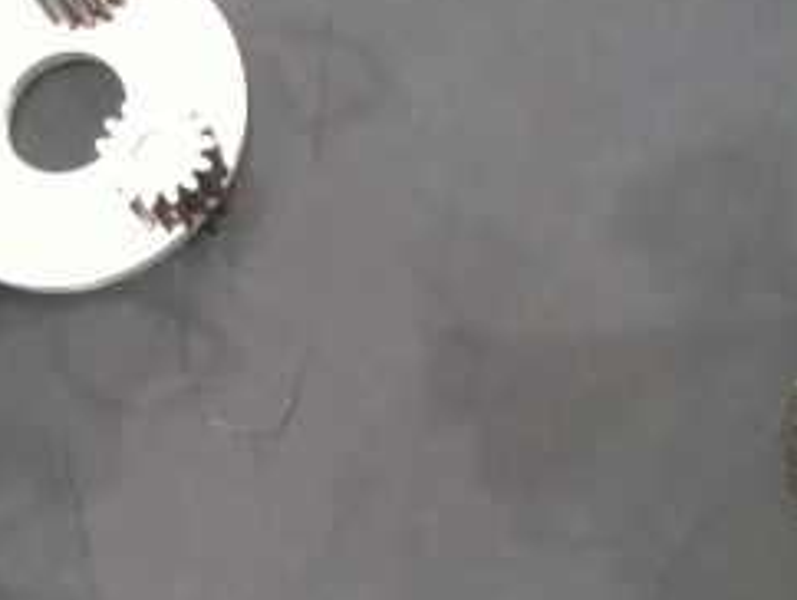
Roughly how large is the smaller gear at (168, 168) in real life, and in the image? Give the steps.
Real size ≈ 4.3 cm
Edge pixels: (140, 111), (196, 223)
Size in the image = √((196 − 140)² + (223 − 111)²) = 125 px
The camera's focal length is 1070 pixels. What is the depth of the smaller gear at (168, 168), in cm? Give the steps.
Depth = focal length × real size / size in the image = 1070 × 4.3 / 125 = 36.8 cm
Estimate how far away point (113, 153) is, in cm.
37.1
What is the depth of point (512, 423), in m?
0.363
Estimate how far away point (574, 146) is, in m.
0.375
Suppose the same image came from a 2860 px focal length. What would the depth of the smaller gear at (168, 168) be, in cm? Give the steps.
Depth = focal length × real size / size in the image = 2860 × 4.3 / 125 = 98.4 cm
